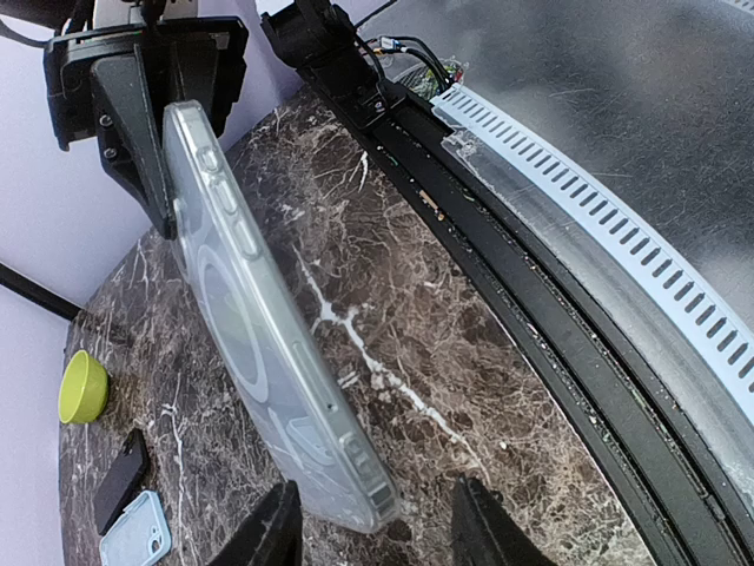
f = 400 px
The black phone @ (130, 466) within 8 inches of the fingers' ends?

No

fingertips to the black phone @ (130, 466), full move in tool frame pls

Left by 10.8 inches / down by 10.0 inches / forward by 7.6 inches

